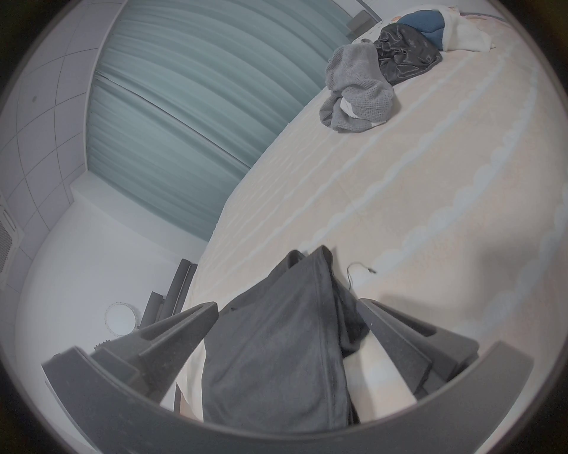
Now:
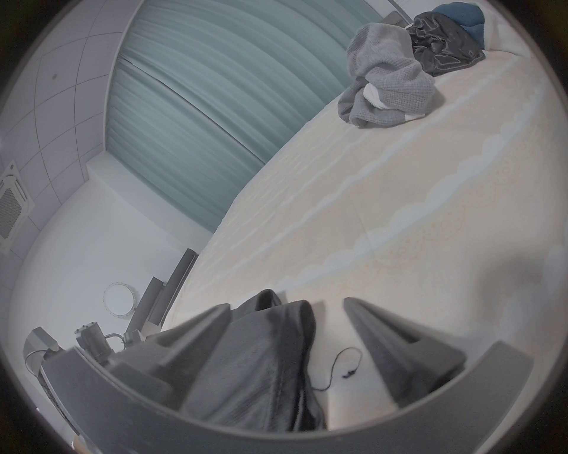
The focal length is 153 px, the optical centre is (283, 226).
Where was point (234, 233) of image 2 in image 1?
[240, 230]
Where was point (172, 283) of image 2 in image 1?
[171, 295]
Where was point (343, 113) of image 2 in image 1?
[324, 120]
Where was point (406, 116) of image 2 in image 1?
[372, 123]
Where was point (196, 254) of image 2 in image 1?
[192, 263]
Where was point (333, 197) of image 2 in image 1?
[327, 186]
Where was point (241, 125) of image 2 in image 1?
[225, 131]
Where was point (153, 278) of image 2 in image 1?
[153, 293]
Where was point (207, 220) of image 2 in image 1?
[200, 228]
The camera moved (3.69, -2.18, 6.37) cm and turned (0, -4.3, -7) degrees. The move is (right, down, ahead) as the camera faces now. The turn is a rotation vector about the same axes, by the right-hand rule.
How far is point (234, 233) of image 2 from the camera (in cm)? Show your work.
Match in image 1: (240, 230)
Lens distortion: small
Without the rotation = (240, 230) rotated by (0, 4.3, 7) degrees = (252, 225)
Parallax in x = 252 - 234 = 18 px
Pixels from centre = 252 - 283 = -31 px
Depth = (focal length * move right - pixels from centre * move ahead) / parallax = (153 * 3.69 - (-31) * 6.37) / 18 = (564.57 - (-197.47)) / 18 = 762.04 / 18 = 42.3 cm
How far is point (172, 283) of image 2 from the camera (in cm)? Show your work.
Match in image 1: (171, 295)
Lens distortion: too large to triangulate
Depth by eye ~ 173.9 cm
